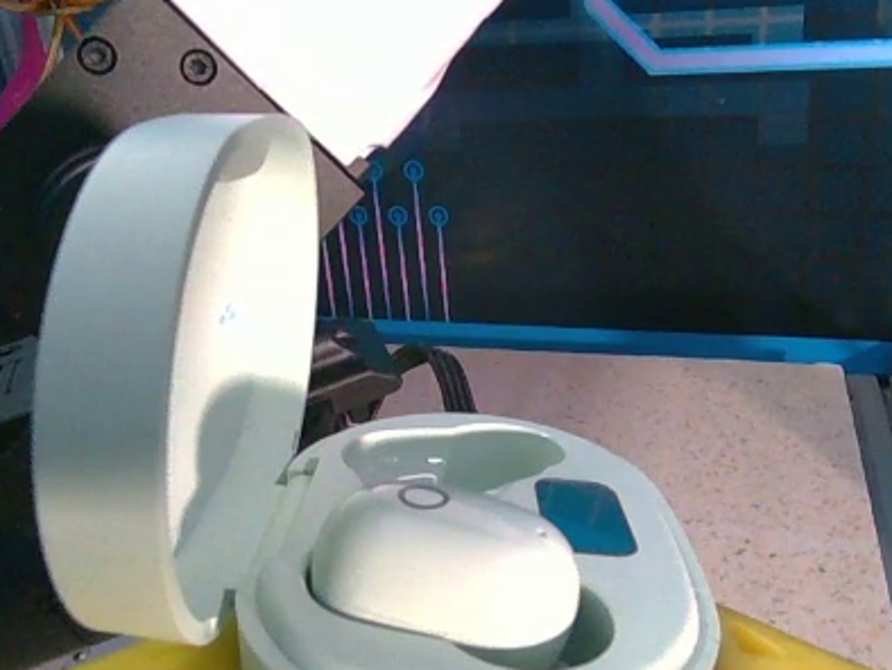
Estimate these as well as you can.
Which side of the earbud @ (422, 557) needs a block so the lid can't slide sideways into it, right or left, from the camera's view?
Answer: left
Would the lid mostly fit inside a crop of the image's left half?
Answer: yes
